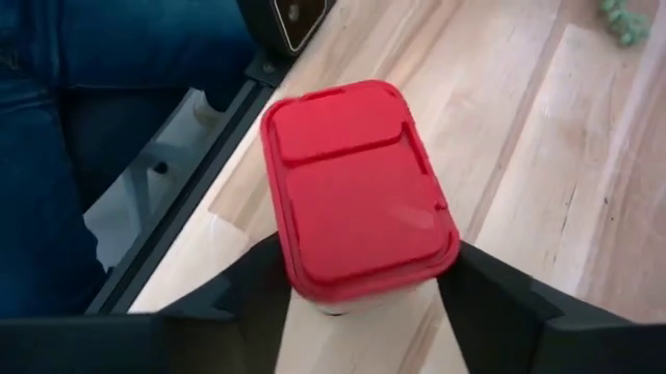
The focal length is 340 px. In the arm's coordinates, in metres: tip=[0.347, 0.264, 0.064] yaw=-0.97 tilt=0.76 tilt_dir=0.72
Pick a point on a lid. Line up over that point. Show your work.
Lid: at (370, 240)
Spot straight below the gripper: (367, 247)
Error right in the picture ≈ 0.001 m
Error up in the picture ≈ -0.004 m
Picture right, in the arm's axes = (cos(yaw), sin(yaw)) = (cos(-0.97), sin(-0.97)) = (0.565, -0.825)
Picture up, in the arm's axes = (-sin(yaw), cos(yaw)) = (0.825, 0.565)
Move = error right * picture right + error up * picture up = 0.001 * (0.565, -0.825) + (-0.004) * (0.825, 0.565) = (-0.003, -0.003) m
Goal = tip + move = (0.347, 0.264) + (-0.003, -0.003) = (0.344, 0.261) m
Distance to move = sqrt((-0.003)^2 + (-0.003)^2) = 0.004 m
Lined up before the move (within 0.02 m)? 0.004 < 0.02, so yes
